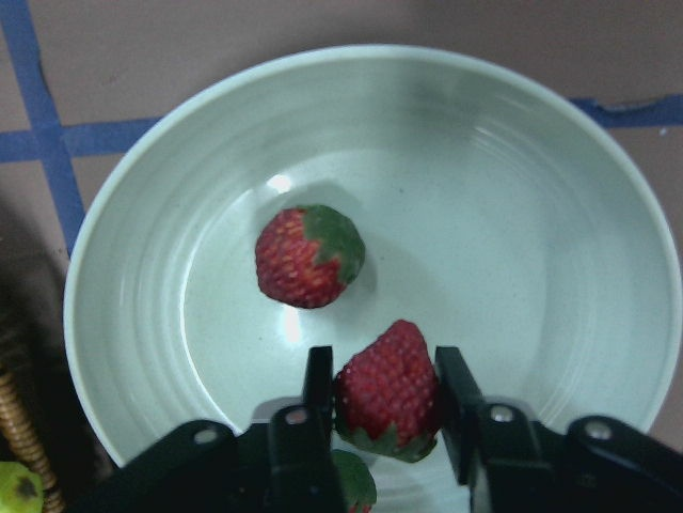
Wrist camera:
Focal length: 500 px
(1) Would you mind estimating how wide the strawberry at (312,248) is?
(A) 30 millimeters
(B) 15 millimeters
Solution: A
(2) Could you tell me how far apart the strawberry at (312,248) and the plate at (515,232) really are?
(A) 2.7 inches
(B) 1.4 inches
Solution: A
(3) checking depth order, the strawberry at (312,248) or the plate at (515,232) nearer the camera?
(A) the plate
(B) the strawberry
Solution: B
